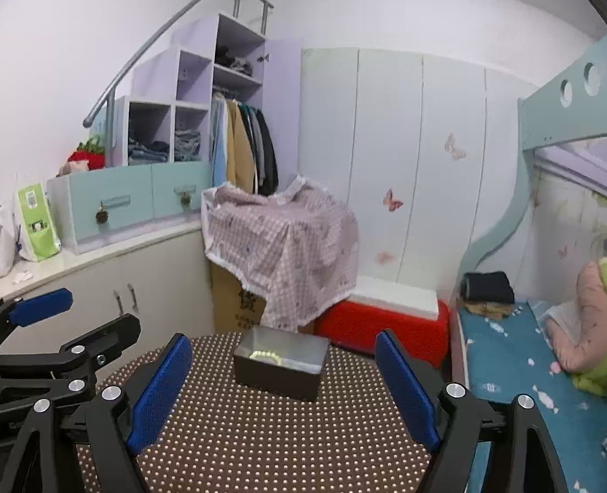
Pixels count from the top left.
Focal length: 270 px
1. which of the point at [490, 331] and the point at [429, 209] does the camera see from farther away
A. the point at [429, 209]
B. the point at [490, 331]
A.
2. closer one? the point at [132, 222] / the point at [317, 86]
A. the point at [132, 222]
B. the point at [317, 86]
A.
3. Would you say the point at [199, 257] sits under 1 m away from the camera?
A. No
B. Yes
A.
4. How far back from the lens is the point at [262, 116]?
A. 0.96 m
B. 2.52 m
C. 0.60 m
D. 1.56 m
D.
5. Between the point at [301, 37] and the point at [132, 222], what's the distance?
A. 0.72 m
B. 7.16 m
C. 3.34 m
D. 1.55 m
D.
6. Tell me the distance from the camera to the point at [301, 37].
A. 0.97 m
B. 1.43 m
B.
